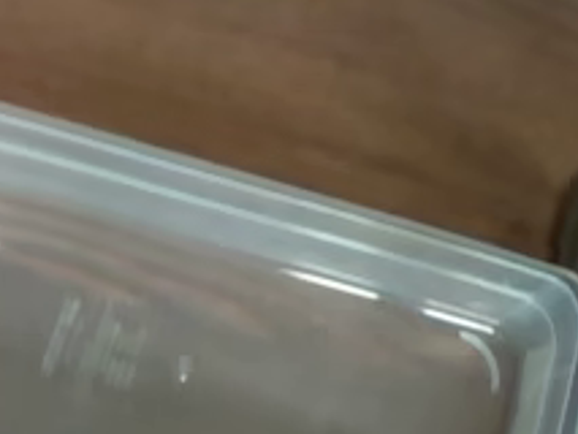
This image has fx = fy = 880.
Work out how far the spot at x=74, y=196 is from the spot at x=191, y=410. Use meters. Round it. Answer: 0.11 m
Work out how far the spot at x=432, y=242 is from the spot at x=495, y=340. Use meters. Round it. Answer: 0.10 m
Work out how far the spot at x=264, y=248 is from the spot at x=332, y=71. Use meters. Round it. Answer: 0.10 m
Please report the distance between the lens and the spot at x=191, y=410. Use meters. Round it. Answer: 0.41 m
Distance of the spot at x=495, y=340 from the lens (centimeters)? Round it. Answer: 41 cm
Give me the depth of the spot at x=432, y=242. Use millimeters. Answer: 331 mm
